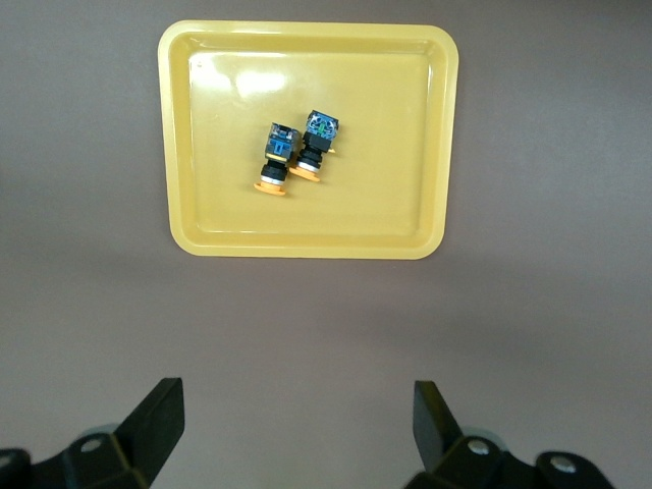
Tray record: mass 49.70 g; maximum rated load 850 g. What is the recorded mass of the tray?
49.70 g
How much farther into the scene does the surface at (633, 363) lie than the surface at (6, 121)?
0.072 meters
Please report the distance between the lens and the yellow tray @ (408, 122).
0.477 meters
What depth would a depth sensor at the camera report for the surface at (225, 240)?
0.494 meters
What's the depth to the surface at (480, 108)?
0.472 meters
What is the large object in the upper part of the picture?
It is a yellow rectangular tray with rounded corners.
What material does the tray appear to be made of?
The tray appears to be made of glossy plastic.
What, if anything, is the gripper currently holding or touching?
Nothing
